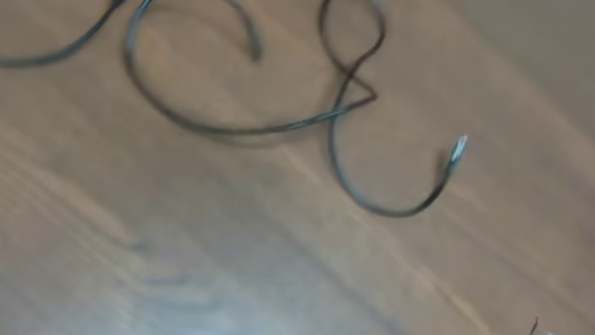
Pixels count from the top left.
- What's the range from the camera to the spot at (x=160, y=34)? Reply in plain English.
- The camera depth at the spot at (x=160, y=34) is 474 mm.
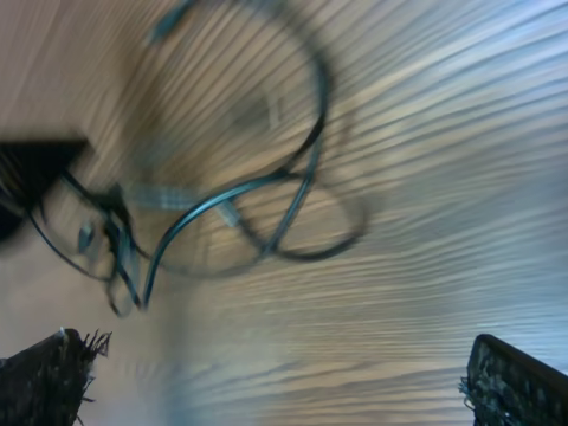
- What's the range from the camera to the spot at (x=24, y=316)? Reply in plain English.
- The camera depth at the spot at (x=24, y=316) is 803 mm.
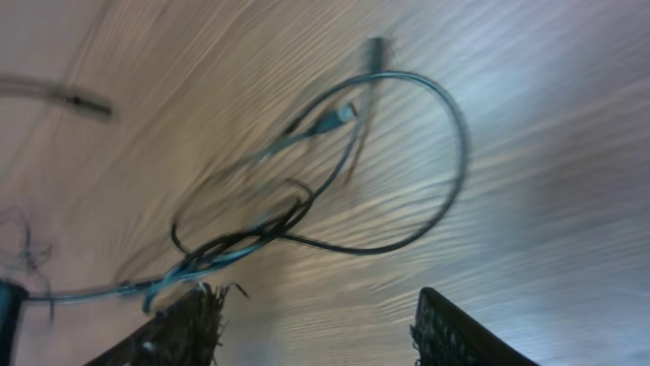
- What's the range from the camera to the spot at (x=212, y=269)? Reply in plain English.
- The camera depth at the spot at (x=212, y=269) is 426 mm.
